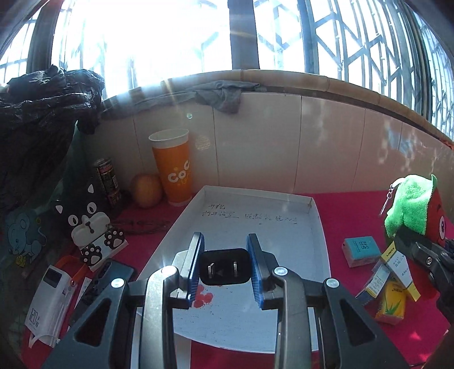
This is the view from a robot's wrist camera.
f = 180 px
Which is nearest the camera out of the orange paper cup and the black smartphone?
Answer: The black smartphone
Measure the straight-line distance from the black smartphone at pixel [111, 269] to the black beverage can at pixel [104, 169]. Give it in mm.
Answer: Approximately 231 millimeters
